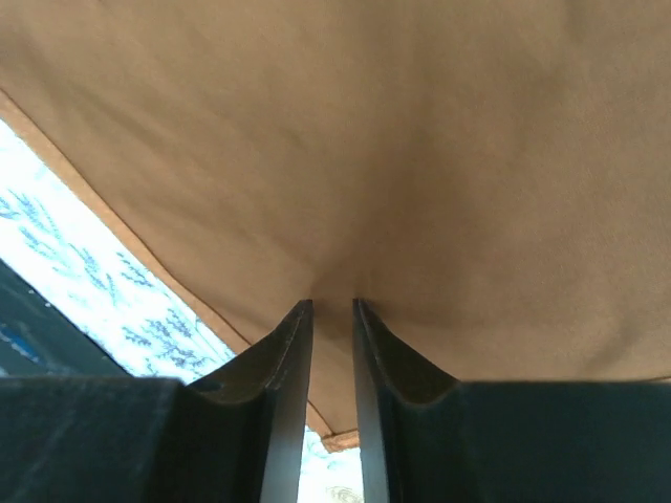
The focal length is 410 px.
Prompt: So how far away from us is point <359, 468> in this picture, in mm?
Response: That's 223mm.

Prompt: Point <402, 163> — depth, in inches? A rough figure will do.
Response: 4in, roughly.

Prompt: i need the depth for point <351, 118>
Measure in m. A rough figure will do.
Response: It's roughly 0.11m from the lens.

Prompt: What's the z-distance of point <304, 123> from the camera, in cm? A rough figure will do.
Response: I'd estimate 12cm.

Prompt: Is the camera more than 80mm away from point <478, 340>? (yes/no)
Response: Yes.

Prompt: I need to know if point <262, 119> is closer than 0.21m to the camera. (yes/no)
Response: Yes.

